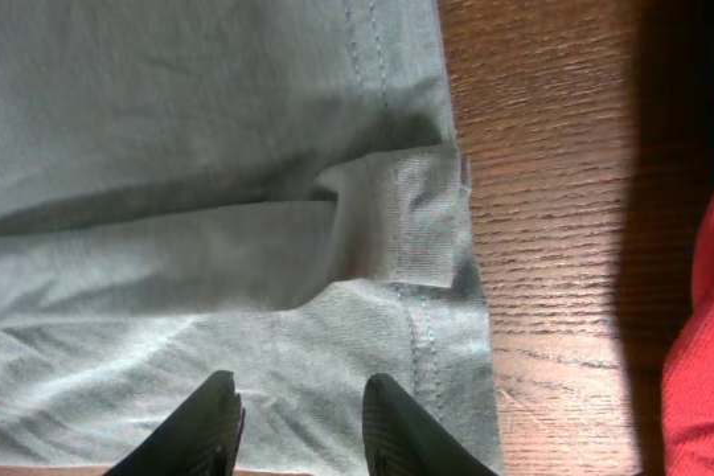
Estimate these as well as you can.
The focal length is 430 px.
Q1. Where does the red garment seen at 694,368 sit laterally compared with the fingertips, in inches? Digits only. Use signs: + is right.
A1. +3.7

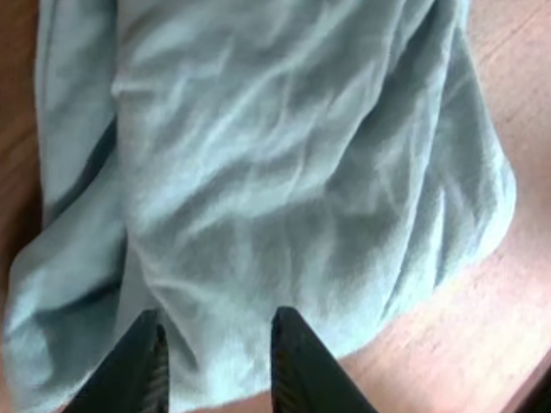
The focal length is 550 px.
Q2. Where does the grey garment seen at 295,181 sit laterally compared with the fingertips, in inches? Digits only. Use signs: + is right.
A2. +0.8

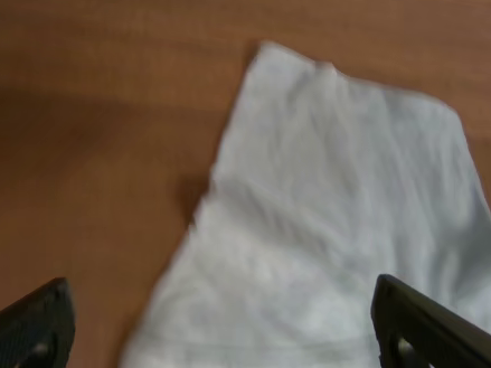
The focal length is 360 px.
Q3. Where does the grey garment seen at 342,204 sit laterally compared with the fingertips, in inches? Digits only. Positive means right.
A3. +3.0

